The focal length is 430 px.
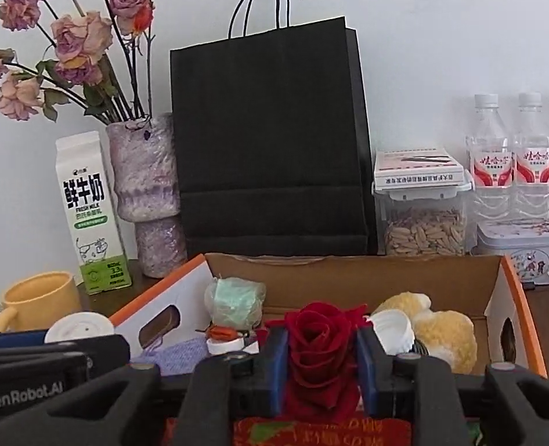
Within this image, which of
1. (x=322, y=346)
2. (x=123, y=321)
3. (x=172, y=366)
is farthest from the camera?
(x=123, y=321)

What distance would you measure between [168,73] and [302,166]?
310 mm

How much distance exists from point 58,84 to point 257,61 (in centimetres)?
33.3

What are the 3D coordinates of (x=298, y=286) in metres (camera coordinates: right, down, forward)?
(0.025, 0.068, 0.458)

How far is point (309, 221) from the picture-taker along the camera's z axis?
1.782ft

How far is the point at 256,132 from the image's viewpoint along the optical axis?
0.540 meters

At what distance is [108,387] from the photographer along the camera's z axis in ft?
0.271

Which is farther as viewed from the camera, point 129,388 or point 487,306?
point 487,306

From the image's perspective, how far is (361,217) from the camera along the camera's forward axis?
515 mm

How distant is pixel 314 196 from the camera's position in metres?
0.531

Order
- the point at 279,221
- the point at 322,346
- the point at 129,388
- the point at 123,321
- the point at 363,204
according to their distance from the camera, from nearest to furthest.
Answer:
1. the point at 129,388
2. the point at 322,346
3. the point at 123,321
4. the point at 363,204
5. the point at 279,221

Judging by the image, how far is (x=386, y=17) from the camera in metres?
0.544

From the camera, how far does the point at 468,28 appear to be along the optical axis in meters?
0.511

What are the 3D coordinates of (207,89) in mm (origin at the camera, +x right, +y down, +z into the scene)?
(-91, -177, 549)

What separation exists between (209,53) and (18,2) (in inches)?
11.15

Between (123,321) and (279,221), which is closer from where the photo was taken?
(123,321)

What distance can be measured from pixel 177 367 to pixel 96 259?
35.8 centimetres

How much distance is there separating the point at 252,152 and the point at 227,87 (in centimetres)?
9.2

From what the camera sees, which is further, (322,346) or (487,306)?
(487,306)

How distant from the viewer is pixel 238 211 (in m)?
0.574

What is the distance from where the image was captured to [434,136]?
567 millimetres

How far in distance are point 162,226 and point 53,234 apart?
39.7cm

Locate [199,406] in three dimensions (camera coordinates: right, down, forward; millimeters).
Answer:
(-14, 33, 73)
